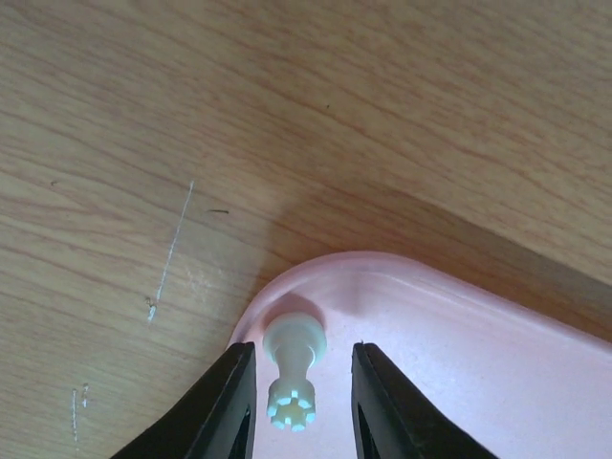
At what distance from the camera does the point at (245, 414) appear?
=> 8.0 cm.
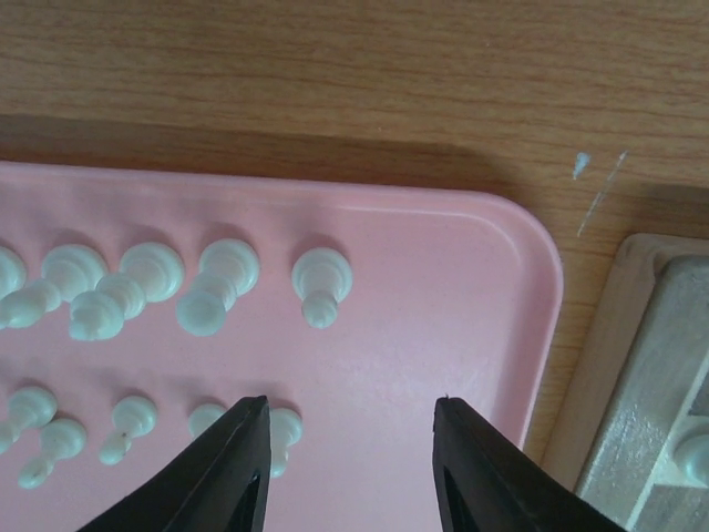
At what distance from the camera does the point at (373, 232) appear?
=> 14.1 cm.
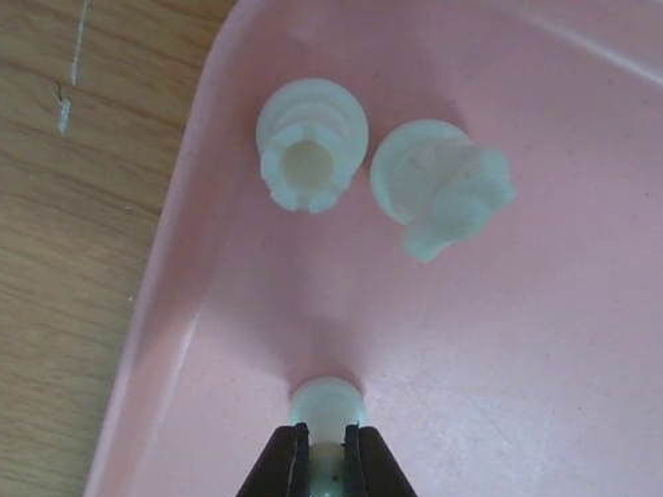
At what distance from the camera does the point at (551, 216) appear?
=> 9.4 cm.
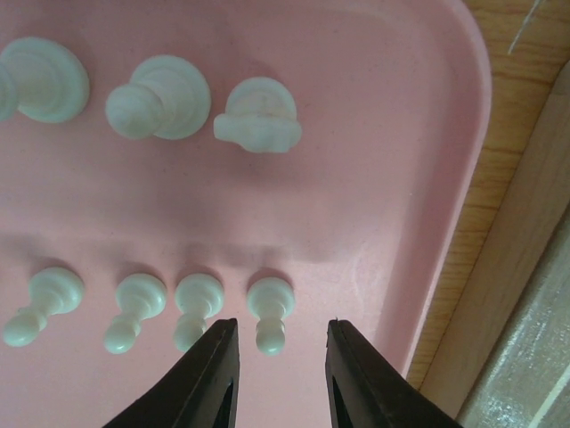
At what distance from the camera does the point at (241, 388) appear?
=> 13.4 cm.
